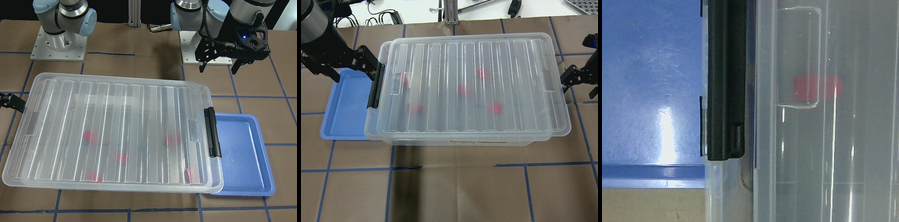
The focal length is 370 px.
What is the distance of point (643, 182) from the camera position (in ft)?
1.548

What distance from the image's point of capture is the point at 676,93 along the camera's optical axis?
483 millimetres

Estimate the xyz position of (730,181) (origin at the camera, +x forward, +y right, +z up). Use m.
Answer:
(0.335, -0.019, -0.065)

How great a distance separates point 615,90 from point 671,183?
141mm

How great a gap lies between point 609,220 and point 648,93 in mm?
181

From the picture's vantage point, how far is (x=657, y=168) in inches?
19.33

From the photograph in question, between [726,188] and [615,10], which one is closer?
[726,188]

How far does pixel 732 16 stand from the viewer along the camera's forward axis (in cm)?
31.0

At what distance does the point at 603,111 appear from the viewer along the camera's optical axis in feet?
1.586

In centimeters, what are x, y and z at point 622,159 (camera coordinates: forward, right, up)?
(48.9, -17.0, -6.4)

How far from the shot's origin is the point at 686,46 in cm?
47.8

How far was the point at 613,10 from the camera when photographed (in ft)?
1.553

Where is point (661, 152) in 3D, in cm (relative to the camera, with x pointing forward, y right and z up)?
(48.9, -11.8, -5.5)

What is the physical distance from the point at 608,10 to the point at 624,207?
0.852 ft

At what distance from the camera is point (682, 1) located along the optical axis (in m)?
0.473

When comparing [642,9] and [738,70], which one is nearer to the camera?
[738,70]

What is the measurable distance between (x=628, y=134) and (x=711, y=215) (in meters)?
0.218

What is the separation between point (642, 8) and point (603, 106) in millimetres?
137

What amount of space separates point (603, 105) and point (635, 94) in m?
0.044

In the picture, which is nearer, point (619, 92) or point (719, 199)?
point (719, 199)

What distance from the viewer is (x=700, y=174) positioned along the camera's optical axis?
478 millimetres
